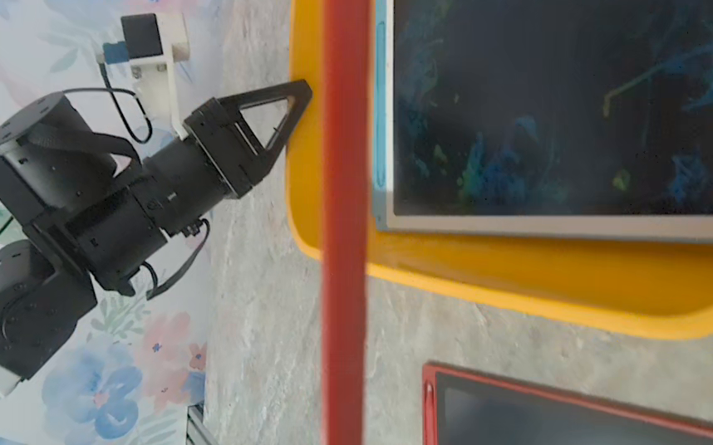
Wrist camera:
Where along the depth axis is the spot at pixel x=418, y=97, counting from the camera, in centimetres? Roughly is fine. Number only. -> 43
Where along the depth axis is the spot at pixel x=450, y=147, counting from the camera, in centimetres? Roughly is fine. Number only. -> 39
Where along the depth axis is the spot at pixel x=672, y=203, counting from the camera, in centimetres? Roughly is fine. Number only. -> 27
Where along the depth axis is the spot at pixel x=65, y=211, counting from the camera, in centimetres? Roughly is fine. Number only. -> 37
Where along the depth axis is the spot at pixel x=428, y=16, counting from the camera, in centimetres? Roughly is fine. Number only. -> 41
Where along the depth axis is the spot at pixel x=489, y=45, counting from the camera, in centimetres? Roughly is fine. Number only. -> 36
